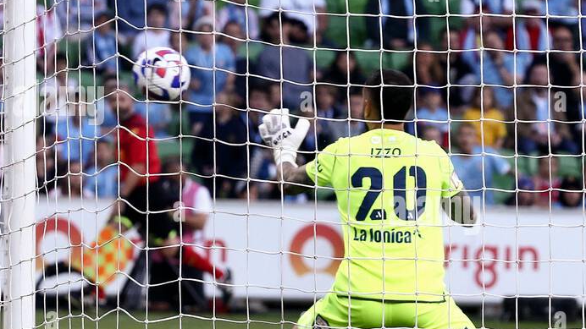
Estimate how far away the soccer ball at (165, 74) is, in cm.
632.4
